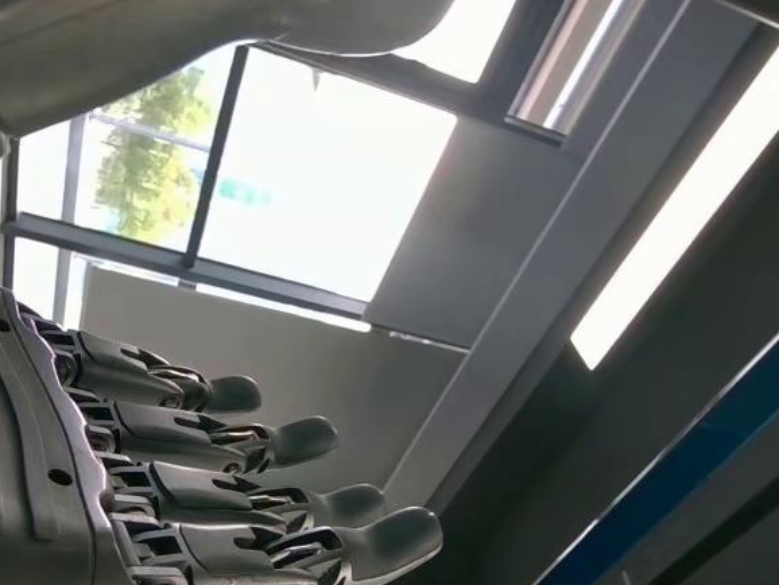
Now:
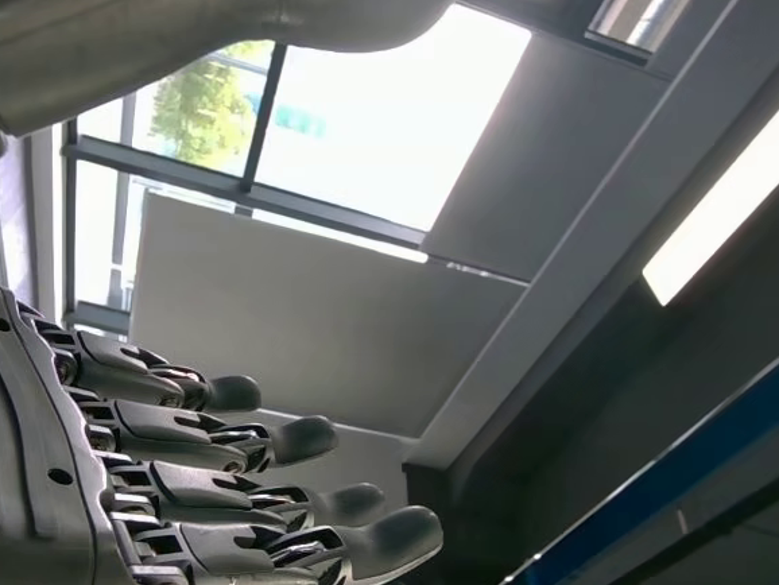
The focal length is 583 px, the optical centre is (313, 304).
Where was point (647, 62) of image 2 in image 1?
[562, 144]
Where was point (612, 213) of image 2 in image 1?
[541, 281]
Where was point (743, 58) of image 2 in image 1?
[643, 142]
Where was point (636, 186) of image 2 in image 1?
[561, 256]
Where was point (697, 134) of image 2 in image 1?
[611, 208]
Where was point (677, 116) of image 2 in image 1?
[592, 192]
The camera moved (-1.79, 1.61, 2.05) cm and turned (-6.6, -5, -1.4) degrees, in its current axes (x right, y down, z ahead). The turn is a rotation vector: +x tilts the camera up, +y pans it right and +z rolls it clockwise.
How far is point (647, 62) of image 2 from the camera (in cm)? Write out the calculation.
Same point in image 1: (562, 144)
Lens distortion: small
Without the rotation = (562, 144) rotated by (6.6, 5, 1.4) degrees = (641, 67)
Shift in x = 641 - 647 = -6 px, too small to triangulate
Depth: about 202.0 cm
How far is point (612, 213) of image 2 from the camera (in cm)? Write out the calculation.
Same point in image 1: (541, 281)
Lens distortion: small
Without the rotation = (541, 281) rotated by (6.6, 5, 1.4) degrees = (606, 217)
Shift in x = 606 - 612 = -6 px, too small to triangulate
Depth: about 228.9 cm
